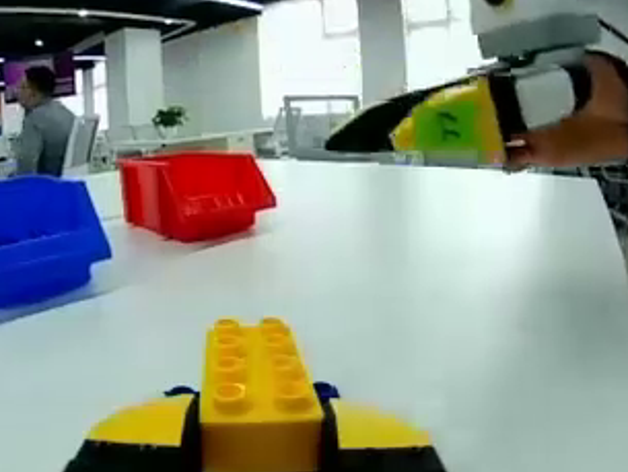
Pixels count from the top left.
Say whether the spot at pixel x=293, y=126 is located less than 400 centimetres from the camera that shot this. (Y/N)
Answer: Y.
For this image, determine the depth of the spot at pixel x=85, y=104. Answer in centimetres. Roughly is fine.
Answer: 550
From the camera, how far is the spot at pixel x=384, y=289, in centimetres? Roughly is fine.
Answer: 29
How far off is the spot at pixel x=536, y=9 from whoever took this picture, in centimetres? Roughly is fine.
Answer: 19
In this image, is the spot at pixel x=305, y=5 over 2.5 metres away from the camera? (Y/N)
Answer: Y.
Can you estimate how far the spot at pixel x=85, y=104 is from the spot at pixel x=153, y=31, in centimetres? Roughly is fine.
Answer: 147
